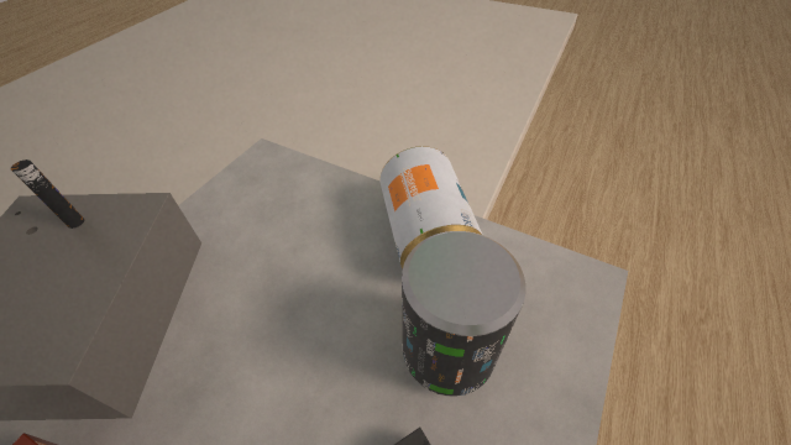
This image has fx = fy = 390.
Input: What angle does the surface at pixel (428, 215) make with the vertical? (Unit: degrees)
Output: 73
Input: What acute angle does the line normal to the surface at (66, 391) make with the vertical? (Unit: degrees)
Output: 90
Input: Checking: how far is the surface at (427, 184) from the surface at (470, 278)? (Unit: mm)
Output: 126
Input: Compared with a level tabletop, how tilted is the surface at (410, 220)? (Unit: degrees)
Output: 41
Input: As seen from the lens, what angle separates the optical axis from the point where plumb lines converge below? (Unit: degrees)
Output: 41
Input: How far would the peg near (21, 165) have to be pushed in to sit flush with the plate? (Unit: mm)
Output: 61
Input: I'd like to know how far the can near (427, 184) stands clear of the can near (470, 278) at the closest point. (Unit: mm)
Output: 26
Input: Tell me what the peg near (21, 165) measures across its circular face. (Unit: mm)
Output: 12
